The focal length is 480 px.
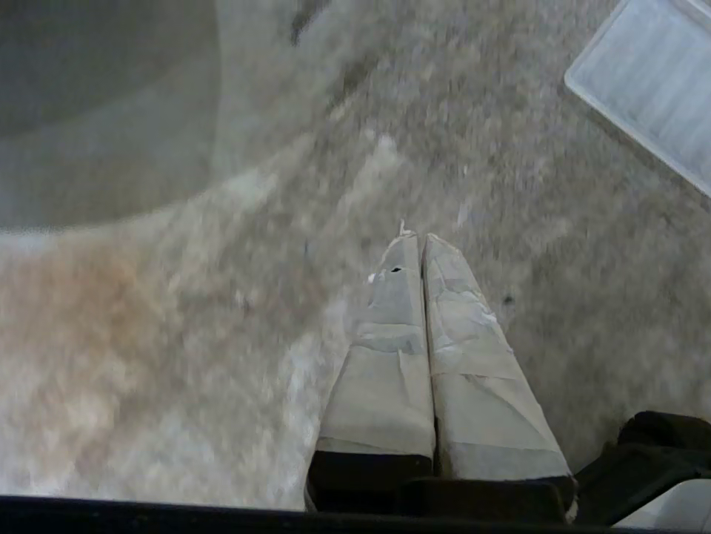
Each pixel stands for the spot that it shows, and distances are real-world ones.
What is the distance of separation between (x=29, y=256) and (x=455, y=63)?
57.4 cm

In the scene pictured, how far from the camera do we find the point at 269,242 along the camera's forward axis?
0.588 m

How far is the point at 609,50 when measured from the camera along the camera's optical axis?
0.585 metres

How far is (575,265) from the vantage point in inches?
22.68

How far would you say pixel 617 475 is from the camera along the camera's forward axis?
0.414 metres

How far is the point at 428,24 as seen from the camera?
0.596 metres

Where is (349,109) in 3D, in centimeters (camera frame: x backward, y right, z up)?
(-59.3, -0.8, 19.3)

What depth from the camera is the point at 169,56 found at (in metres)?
0.603

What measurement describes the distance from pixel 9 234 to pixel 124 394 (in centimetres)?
24.1

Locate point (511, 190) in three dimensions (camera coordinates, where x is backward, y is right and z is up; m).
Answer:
(-0.583, 0.191, 0.094)

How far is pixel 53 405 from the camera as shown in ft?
1.924

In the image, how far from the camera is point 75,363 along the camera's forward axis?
0.588 metres

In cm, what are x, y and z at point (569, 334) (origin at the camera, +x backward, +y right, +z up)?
(-57.3, 26.0, -8.3)

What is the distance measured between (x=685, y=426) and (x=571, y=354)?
13.6 cm

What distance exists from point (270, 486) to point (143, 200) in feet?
1.242

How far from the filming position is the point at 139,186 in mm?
596

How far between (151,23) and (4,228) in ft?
1.014

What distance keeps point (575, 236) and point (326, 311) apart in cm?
31.8
